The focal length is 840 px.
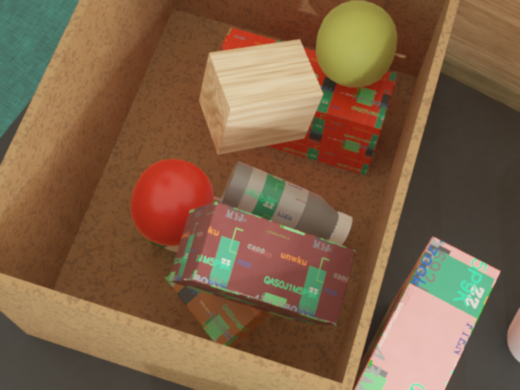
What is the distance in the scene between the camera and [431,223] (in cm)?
85.6

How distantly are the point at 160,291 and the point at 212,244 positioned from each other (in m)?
0.211

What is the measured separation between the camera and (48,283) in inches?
31.63

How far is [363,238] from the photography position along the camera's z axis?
84.6 cm

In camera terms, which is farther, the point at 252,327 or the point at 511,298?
the point at 511,298

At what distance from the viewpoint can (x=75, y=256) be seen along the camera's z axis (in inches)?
32.92

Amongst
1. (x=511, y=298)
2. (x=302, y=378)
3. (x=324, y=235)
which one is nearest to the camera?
(x=302, y=378)

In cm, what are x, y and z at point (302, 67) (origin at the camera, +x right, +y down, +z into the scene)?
(3.7, -11.0, 72.4)

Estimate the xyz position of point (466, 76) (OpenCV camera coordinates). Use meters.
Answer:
(0.238, -0.136, 0.962)

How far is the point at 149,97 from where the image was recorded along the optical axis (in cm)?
90.4

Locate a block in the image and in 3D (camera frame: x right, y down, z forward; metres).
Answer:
[258,96], at (-0.001, -0.083, 0.701)

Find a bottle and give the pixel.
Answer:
[284,203]

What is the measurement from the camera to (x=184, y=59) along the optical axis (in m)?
0.922

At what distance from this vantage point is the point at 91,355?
803 mm

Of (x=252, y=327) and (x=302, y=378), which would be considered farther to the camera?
(x=252, y=327)

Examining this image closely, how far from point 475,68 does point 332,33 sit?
26.2cm

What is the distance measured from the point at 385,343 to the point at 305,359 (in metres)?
0.211

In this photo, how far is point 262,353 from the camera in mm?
802

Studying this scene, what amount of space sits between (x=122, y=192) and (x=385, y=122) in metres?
0.289
